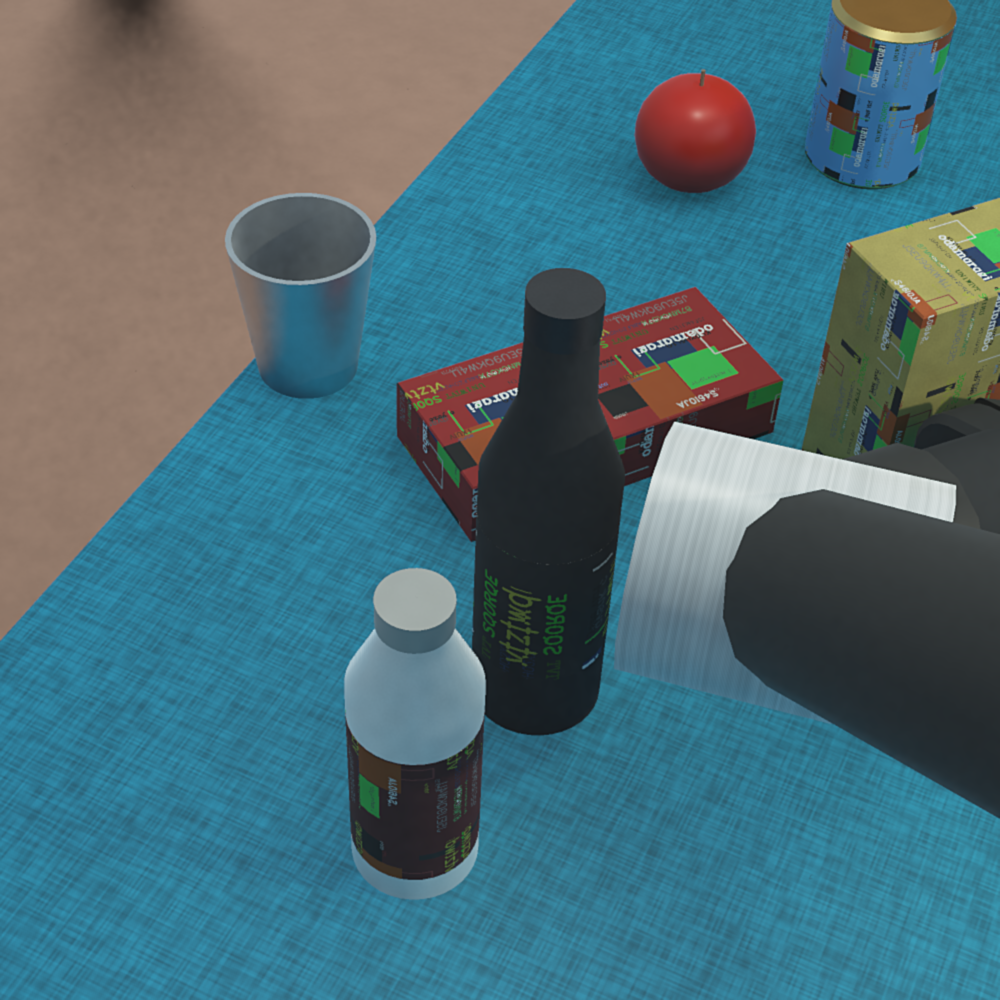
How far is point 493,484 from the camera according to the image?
0.698 meters

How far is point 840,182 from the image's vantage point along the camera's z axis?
109.3 centimetres

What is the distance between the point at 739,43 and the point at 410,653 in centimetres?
71.5

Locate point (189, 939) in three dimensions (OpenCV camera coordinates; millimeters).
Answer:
(-126, 179, 712)

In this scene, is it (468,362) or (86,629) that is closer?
(86,629)

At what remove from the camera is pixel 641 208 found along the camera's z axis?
107.2 cm

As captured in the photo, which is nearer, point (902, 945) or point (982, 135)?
point (902, 945)

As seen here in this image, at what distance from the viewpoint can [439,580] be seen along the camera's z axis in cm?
64.1

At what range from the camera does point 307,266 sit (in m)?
0.949

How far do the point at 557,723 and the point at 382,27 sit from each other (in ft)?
7.658

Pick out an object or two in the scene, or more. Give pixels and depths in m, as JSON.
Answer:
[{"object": "cup", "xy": [310, 314], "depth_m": 0.890}]

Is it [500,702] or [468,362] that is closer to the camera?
[500,702]

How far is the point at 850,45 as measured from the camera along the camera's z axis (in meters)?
1.031

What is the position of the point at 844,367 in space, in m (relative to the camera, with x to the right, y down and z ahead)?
(0.163, -0.063, 0.826)

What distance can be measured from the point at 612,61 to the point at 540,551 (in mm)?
584

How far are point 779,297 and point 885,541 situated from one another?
484 millimetres

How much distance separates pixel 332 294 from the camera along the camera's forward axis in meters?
0.884

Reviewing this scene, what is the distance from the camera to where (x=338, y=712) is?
0.795 metres
